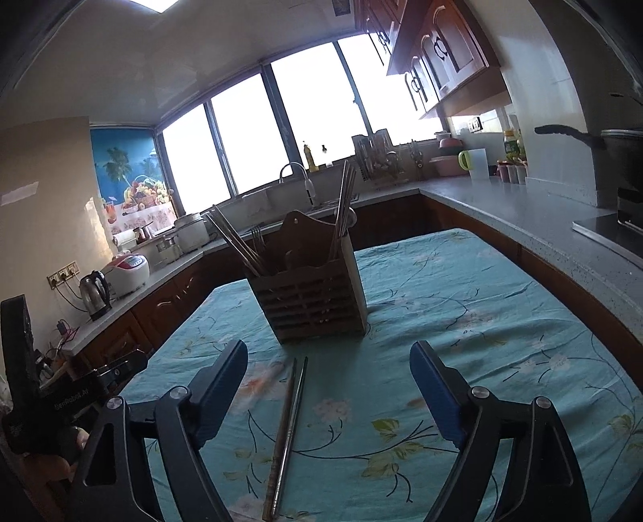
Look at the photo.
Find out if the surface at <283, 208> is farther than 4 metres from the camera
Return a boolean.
False

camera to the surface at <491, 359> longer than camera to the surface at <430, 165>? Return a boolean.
False

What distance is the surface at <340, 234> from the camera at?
The distance from the camera to the surface at <340, 234> comes out to 0.34 metres.

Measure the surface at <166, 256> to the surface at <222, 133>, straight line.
Measured in 3D, the distance from the surface at <166, 256> to the surface at <222, 133> is 1.23 metres.

